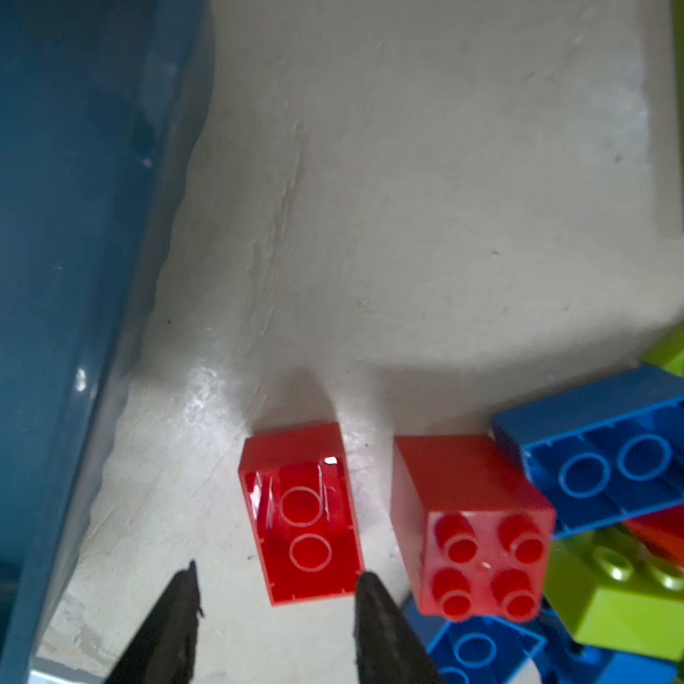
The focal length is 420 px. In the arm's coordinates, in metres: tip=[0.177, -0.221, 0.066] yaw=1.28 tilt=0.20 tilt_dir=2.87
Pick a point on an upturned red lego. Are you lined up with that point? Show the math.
Upturned red lego: at (300, 513)
Going straight down, the gripper lands at: (283, 521)
Offset right in the image ~ 0.005 m
Offset up in the image ~ 0.002 m
Image right, in the arm's axes = (cos(yaw), sin(yaw)) = (cos(1.28), sin(1.28)) = (0.287, 0.958)
Image up, in the arm's axes = (-sin(yaw), cos(yaw)) = (-0.958, 0.287)
Move = offset right * image right + offset up * image up = 0.005 * (0.287, 0.958) + 0.002 * (-0.958, 0.287) = (0.000, 0.005) m
Goal = tip + move = (0.177, -0.221) + (0.000, 0.005) = (0.177, -0.216) m
Distance to move = sqrt(0.000**2 + 0.005**2) = 0.005 m
Lined up (within 0.02 m)? 0.005 < 0.02, so yes
